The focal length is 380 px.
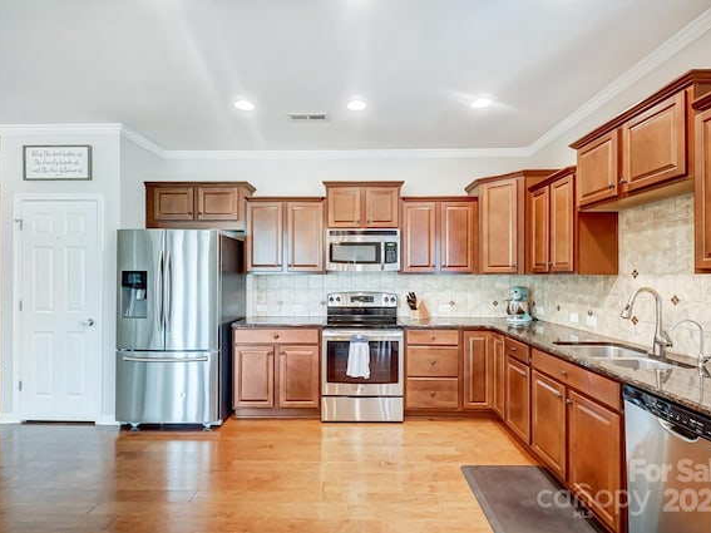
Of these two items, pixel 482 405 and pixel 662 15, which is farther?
pixel 482 405

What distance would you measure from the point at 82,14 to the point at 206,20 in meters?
0.67

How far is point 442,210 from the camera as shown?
4174 mm

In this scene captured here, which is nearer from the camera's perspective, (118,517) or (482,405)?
(118,517)

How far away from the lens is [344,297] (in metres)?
4.38

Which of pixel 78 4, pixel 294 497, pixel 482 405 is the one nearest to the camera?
pixel 78 4

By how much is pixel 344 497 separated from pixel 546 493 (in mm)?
1355

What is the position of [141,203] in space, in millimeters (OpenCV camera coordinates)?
(-2296, -673, 4106)

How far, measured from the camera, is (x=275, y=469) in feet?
9.40

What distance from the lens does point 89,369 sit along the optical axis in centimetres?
370

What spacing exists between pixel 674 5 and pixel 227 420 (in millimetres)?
4539

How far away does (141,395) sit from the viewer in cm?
358

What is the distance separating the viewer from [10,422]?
3.71 metres

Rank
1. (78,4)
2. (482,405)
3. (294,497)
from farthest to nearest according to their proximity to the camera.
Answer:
(482,405), (294,497), (78,4)

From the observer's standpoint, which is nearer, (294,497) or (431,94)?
(294,497)

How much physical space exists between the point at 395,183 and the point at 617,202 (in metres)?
2.13

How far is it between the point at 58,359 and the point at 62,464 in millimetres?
1166

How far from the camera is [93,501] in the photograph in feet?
8.17

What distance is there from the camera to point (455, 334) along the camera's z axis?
3.80 meters

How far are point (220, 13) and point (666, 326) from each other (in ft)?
10.8

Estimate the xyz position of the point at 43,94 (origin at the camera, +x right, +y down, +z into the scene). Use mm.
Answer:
(-2526, -1391, 3105)

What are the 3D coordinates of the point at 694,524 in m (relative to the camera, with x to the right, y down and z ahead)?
(1.36, 1.03, 1.52)

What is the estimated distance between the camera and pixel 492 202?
3936 millimetres
